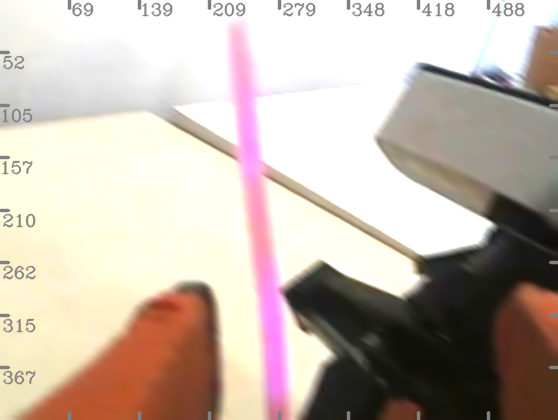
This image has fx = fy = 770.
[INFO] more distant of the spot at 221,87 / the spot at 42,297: the spot at 221,87
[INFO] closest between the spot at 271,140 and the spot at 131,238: the spot at 131,238
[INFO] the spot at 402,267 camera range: 94 centimetres
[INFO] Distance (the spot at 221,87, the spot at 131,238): 57 centimetres
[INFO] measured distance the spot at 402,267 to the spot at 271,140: 33 centimetres
